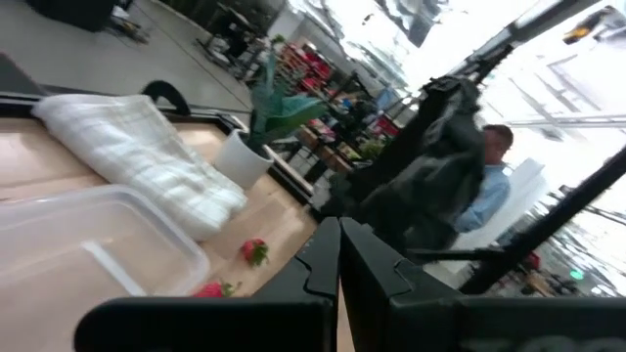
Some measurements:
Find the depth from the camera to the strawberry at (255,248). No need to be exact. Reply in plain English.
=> The z-distance from the camera to the strawberry at (255,248) is 45 centimetres.
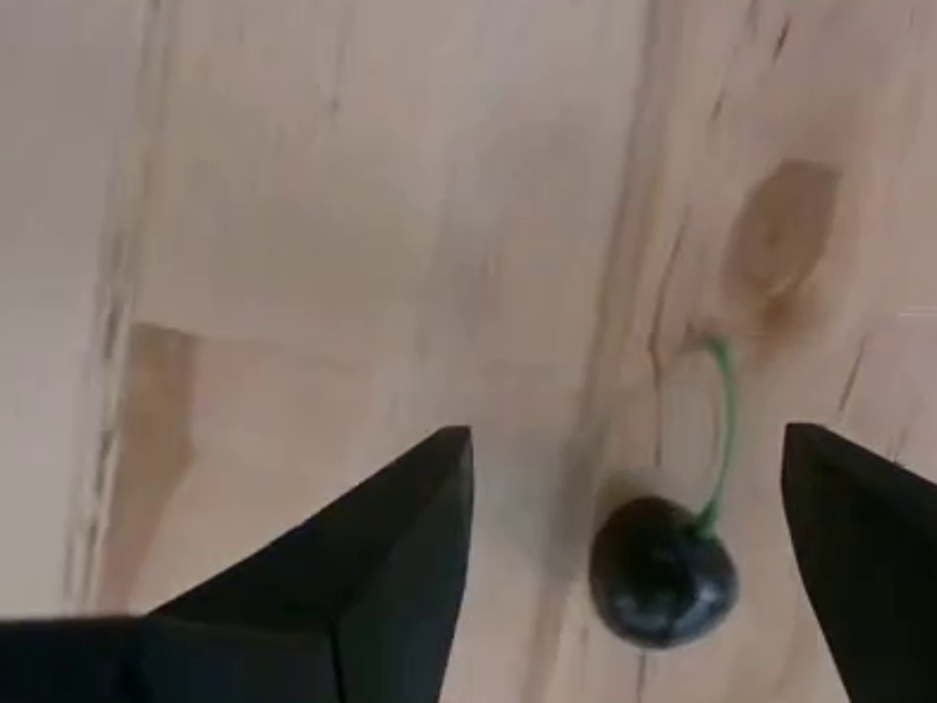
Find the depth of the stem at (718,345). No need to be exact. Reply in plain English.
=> The z-distance from the camera to the stem at (718,345) is 14 centimetres.
